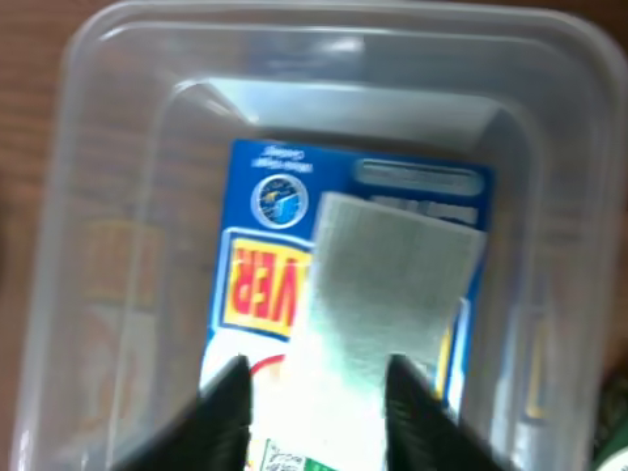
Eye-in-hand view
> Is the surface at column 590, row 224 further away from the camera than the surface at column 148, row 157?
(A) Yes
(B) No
B
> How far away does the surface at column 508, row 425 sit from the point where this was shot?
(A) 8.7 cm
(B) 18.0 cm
B
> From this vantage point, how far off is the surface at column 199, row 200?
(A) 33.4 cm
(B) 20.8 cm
B
